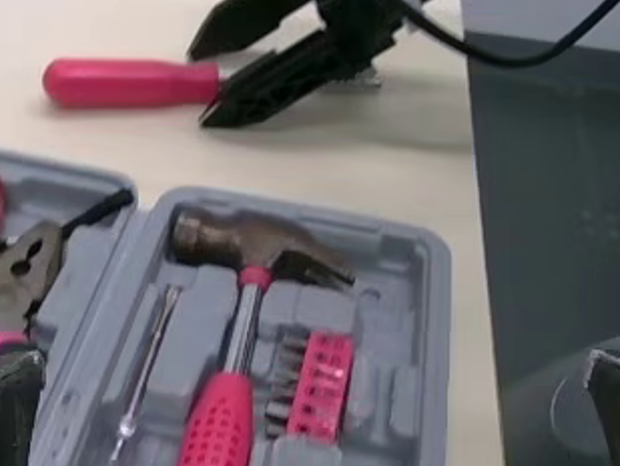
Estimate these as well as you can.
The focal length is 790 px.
Any idea how far point 125,157 is from point 492,446? I need it in cm.
Roughly 20.4 centimeters.

Check if point 362,117 is closer to camera than point 340,330. Answer yes or no.
No.

how far away is point 342,234 from the camera in this shot
I need it in cm.
Roughly 31.6 centimeters.

How far apart are point 342,234 and point 362,117 in real space, point to point? I need it in cm.
Roughly 10.7 centimeters.

Point 340,330 to point 23,246, how far? I need it in cm.
Roughly 12.3 centimeters.

Please report the distance between the lens and point 492,446. I need it in cm.
Roughly 27.4 centimeters.

